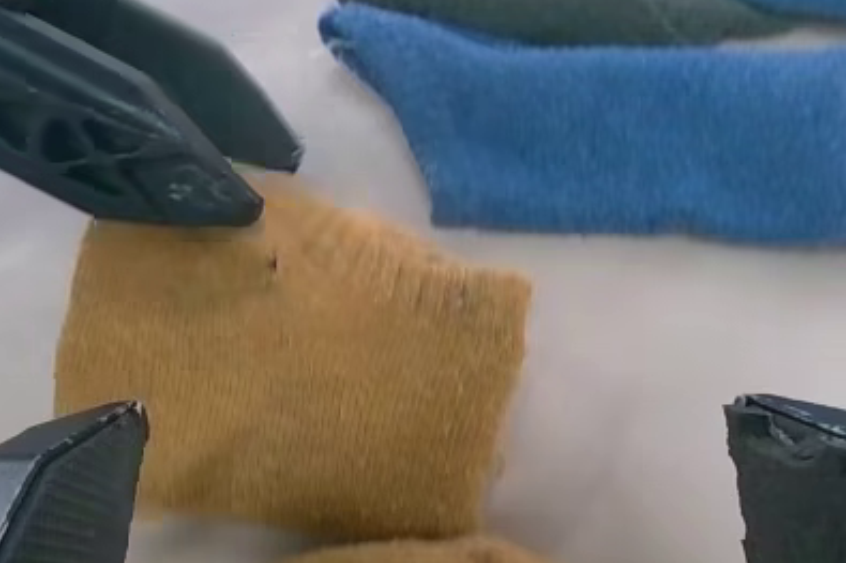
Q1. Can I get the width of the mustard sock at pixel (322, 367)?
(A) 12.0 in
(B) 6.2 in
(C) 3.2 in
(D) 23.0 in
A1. (C) 3.2 in

